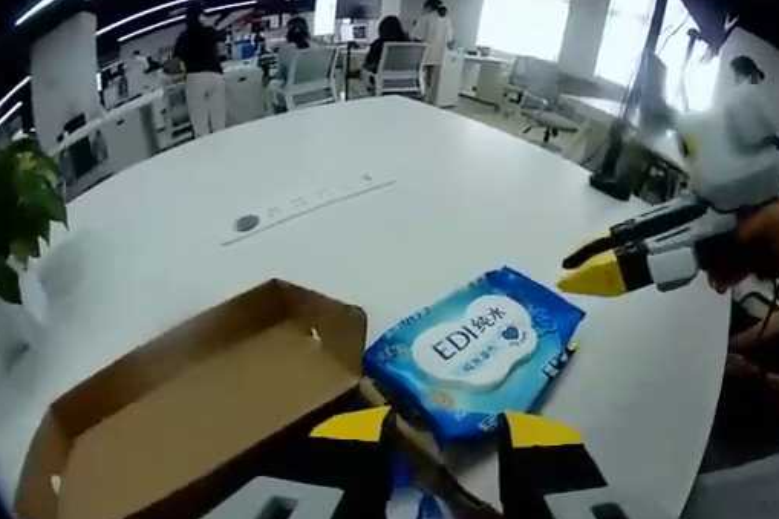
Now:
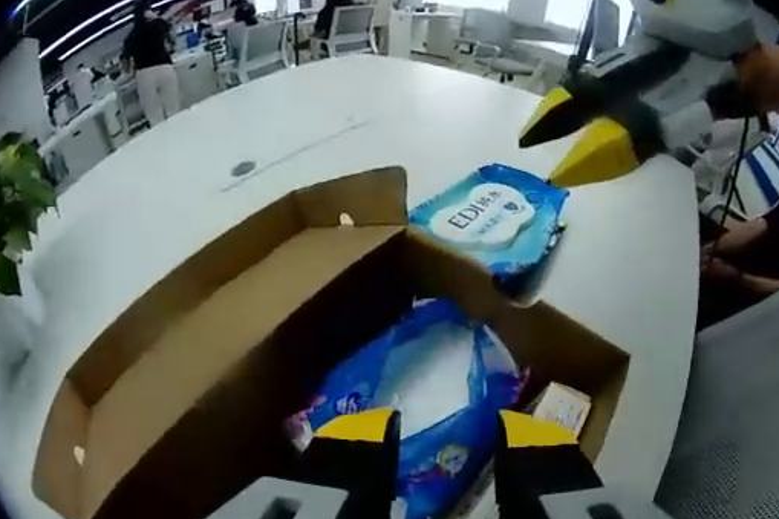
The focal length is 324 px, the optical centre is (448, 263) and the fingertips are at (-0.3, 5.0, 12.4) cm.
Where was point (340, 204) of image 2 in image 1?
[312, 317]
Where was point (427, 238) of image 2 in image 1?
[384, 394]
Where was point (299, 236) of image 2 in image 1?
[279, 328]
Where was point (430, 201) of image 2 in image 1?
[419, 314]
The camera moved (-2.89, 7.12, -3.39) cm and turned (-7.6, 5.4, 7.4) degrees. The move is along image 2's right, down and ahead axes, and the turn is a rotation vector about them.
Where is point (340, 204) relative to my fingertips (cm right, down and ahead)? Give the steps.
Same point in image 1: (312, 317)
Lens distortion: too large to triangulate
Depth ≈ 24.4 cm
Right of the camera ≈ -8.6 cm
Down from the camera ≈ -4.7 cm
From the fingertips = (right, down, depth) - fingertips = (-8.6, -4.7, 24.4) - (-0.3, 5.0, 12.4) = (-8.3, -9.7, 12.0) cm
Between the fingers? no
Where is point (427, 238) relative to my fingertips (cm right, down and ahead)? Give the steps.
Same point in image 1: (384, 394)
Lens distortion: too large to triangulate
Depth ≈ 19.1 cm
Right of the camera = (x - centre x) * depth / focal length = (427 - 448) * 19.1 / 324 = -1.2 cm
Down from the camera = (y - centre y) * depth / focal length = (238 - 263) * 19.1 / 324 = -1.5 cm
From the fingertips = (right, down, depth) - fingertips = (-1.2, -1.5, 19.1) - (-0.3, 5.0, 12.4) = (-0.9, -6.5, 6.7) cm
Between the fingers? no
